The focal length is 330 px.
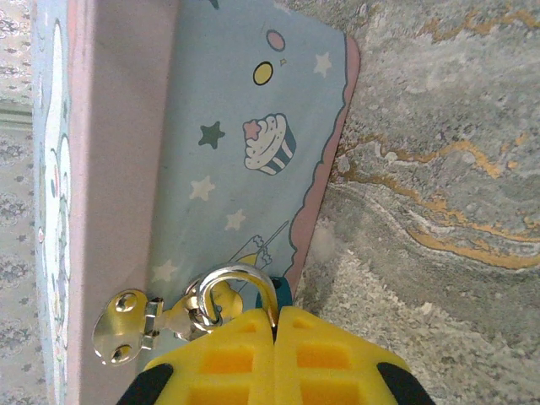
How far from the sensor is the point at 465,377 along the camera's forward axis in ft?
0.260

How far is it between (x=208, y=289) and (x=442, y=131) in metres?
0.071

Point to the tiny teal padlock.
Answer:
(284,294)

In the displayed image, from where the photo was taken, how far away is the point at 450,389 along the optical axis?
0.082 metres

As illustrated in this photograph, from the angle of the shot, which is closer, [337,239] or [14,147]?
[337,239]

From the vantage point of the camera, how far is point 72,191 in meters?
0.060

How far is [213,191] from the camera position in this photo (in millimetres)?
80

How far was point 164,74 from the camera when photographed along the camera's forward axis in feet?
0.202

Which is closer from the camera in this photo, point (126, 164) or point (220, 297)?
point (126, 164)

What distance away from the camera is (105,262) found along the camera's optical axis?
0.067 metres

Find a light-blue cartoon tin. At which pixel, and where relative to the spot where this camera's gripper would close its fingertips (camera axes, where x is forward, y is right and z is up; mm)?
(228, 126), offset (-16, -11, 54)

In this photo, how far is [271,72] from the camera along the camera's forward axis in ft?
0.258

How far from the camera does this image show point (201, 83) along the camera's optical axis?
70mm

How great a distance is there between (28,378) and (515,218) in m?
0.742

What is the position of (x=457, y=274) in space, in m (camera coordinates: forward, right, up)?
(0.080, 0.046, -0.018)

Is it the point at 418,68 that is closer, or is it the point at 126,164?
the point at 126,164

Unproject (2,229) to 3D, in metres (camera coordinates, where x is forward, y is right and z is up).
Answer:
(0.587, -0.484, -0.049)

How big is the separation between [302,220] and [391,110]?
0.043 meters

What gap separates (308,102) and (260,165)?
0.86 inches
